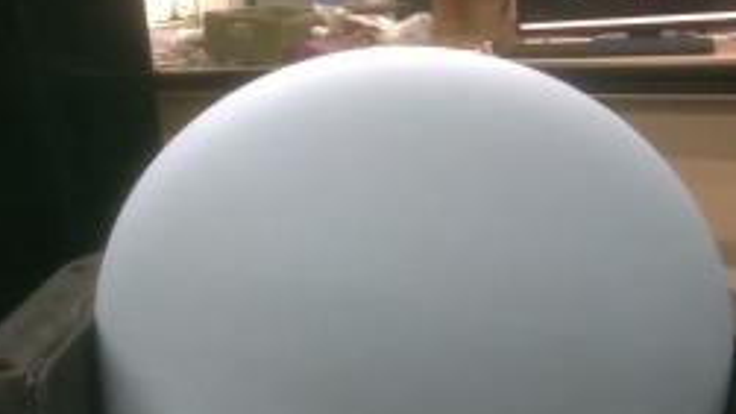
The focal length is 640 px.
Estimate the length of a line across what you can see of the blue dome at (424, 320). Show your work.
Actual size ≈ 7.5 cm
Edges: (98, 320), (731, 320)
Size in pixels = 731 - 98 = 633 px
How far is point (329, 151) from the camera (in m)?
0.070
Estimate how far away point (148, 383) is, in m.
0.074
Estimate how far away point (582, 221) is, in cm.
6.7
